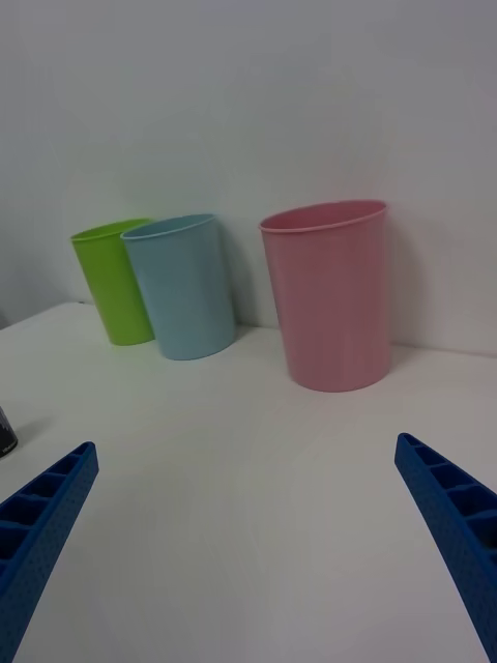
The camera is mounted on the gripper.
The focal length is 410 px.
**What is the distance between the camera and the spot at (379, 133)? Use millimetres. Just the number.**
472

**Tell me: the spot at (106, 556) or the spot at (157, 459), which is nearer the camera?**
spot at (106, 556)

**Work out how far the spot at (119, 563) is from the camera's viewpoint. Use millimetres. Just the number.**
374

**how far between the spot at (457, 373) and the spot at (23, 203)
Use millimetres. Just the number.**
1046

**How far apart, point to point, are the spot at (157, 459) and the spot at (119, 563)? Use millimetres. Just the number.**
126

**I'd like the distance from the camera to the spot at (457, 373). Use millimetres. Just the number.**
509

